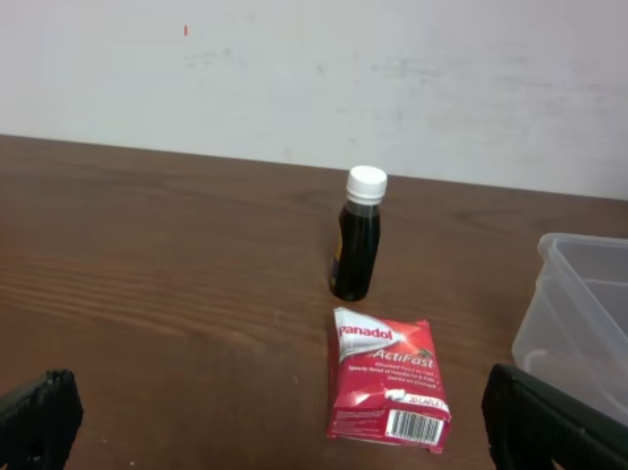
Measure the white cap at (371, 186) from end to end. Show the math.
Real span ≈ 2.7 cm
Edges: (348, 181), (385, 189)
Span in the image = √((385 - 348)² + (189 - 181)²) = 38 px
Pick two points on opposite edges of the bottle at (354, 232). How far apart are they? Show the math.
Real span ≈ 3.0 cm
Edges: (340, 231), (378, 236)
Span in the image = √((378 - 340)² + (236 - 231)²) = 38 px
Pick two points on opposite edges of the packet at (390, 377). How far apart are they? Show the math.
Real span ≈ 7.9 cm
Edges: (381, 441), (399, 323)
Span in the image = √((399 - 381)² + (441 - 323)²) = 119 px
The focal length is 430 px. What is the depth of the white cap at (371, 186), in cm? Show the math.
Depth = focal length · real span / span in the image = 430 · 2.7 / 38 = 30.6 cm
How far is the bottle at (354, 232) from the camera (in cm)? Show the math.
Depth = focal length · real span / span in the image = 430 · 3.0 / 38 = 33.9 cm
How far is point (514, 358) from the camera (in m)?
0.323
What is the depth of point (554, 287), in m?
0.268
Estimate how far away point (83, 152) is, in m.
0.618
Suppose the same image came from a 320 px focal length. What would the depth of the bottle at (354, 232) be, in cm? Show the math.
Depth = focal length · real span / span in the image = 320 · 3.0 / 38 = 25.3 cm
